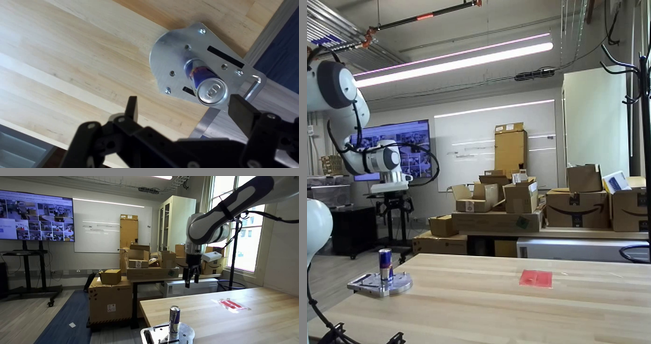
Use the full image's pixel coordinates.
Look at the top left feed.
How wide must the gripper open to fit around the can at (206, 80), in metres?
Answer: It's about 0.05 metres across.
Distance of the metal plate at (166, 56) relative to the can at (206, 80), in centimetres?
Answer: The distance is about 14 centimetres.
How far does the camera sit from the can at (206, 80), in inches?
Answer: Approximately 11 inches.
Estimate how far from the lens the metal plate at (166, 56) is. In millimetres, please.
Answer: I'd estimate 399 millimetres.
